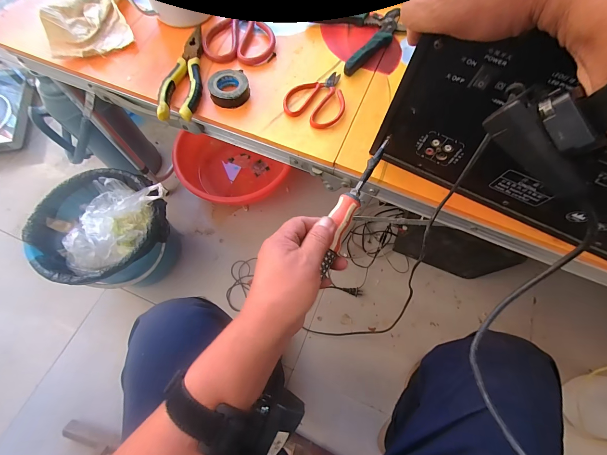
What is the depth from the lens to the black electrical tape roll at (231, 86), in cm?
37.5
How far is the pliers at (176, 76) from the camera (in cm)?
38.5
